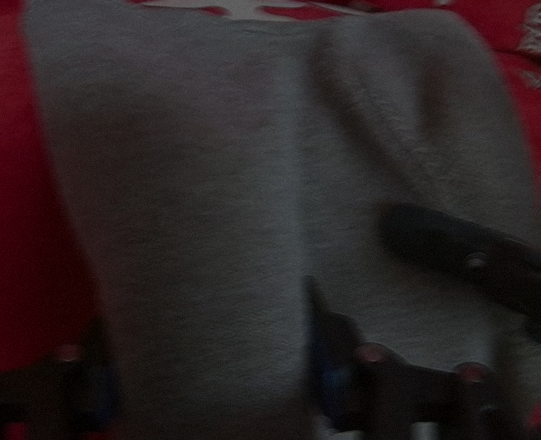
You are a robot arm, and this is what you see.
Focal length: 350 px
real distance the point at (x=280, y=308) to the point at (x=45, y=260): 12.1 cm
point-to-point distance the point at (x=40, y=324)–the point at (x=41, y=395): 9.6 cm
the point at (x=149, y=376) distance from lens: 7.4 cm
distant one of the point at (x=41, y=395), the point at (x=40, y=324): The point at (x=40, y=324)
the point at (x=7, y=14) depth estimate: 22.1 cm
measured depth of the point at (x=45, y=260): 14.4 cm
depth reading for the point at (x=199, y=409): 7.4 cm
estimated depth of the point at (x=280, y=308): 9.0 cm
